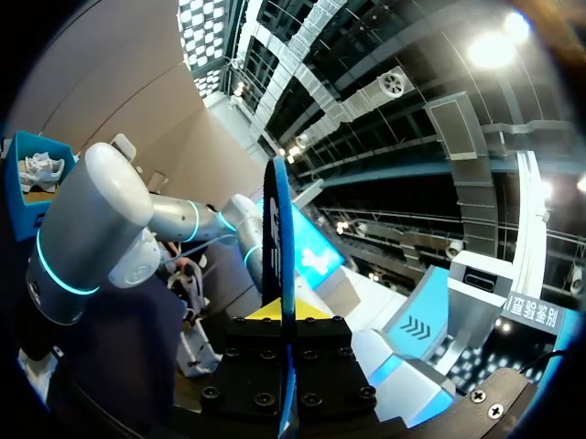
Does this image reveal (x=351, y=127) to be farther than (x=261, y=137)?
No

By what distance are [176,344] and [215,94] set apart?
32.875 feet

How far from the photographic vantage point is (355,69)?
3377 millimetres

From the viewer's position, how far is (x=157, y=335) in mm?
511

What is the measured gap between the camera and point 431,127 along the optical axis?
3.388 metres

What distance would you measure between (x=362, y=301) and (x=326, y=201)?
6028 millimetres

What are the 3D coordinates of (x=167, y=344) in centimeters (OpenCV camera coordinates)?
(-47.0, 45.5, 51.6)

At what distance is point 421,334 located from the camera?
54.01 inches

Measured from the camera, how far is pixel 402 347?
139.1 centimetres

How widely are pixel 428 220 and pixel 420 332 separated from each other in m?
5.065

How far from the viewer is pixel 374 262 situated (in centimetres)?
734.8

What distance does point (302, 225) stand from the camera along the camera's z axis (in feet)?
6.241

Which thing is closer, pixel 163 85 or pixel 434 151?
pixel 163 85

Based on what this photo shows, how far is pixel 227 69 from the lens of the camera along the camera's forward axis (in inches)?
236.80

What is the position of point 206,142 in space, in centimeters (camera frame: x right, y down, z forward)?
(-106.4, -103.0, 211.2)

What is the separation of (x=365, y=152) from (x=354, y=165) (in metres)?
0.857

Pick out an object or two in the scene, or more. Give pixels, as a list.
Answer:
- insole (279, 230)
